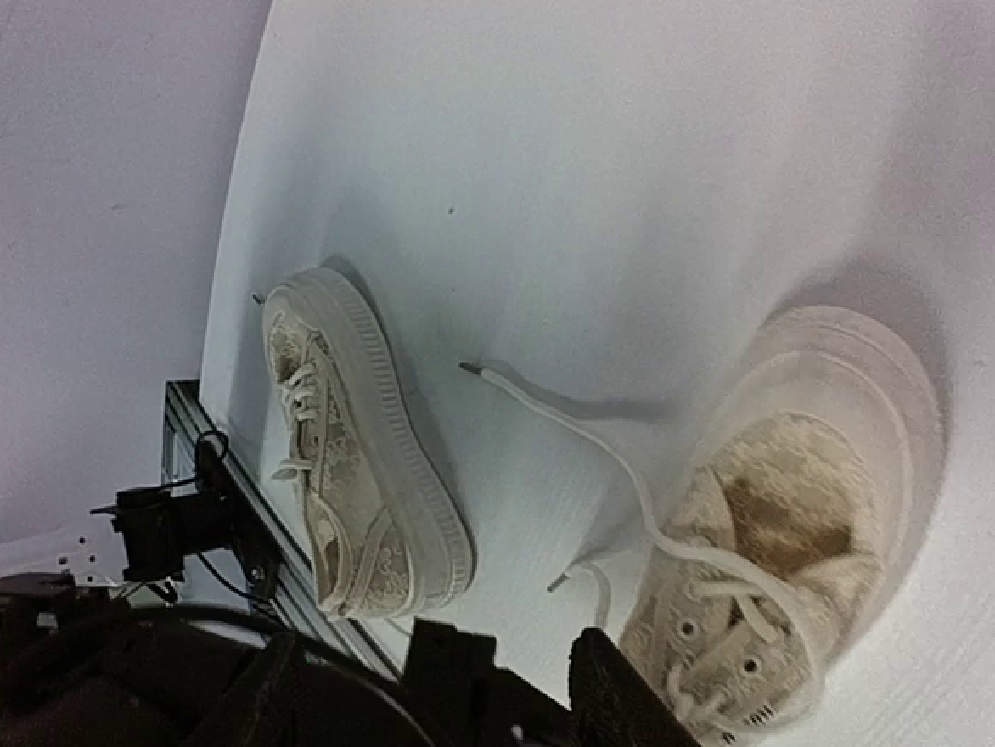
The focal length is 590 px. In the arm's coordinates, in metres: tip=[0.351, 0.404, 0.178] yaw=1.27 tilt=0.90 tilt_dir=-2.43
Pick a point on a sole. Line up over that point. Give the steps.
Sole: pixel (325, 299)
Spot straight below the gripper: (719, 500)
Offset right in the image ≈ -0.267 m
Offset up in the image ≈ 0.082 m
Image right, in the arm's axes = (cos(yaw), sin(yaw)) = (cos(1.27), sin(1.27)) = (0.296, 0.955)
Image up, in the arm's axes = (-sin(yaw), cos(yaw)) = (-0.955, 0.296)
Move = offset right · image right + offset up · image up = -0.267 · (0.296, 0.955) + 0.082 · (-0.955, 0.296) = (-0.157, -0.231) m
Goal = tip + move = (0.351, 0.404) + (-0.157, -0.231) = (0.194, 0.173) m
Distance to move = √((-0.157)² + (-0.231)²) = 0.279 m
Lined up already (within 0.02 m)? 0.279 ≥ 0.02, so no
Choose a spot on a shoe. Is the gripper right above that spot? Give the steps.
Shoe: pixel (393, 556)
Spot straight below the gripper: (719, 500)
Offset right in the image ≈ -0.181 m
Offset up in the image ≈ -0.065 m
Image right, in the arm's axes = (cos(yaw), sin(yaw)) = (cos(1.27), sin(1.27)) = (0.296, 0.955)
Image up, in the arm's axes = (-sin(yaw), cos(yaw)) = (-0.955, 0.296)
Move = offset right · image right + offset up · image up = -0.181 · (0.296, 0.955) + (-0.065) · (-0.955, 0.296) = (0.008, -0.192) m
Goal = tip + move = (0.351, 0.404) + (0.008, -0.192) = (0.359, 0.212) m
Distance to move = √(0.008² + (-0.192)²) = 0.192 m
Lined up (within 0.02 m)? 0.192 ≥ 0.02, so no
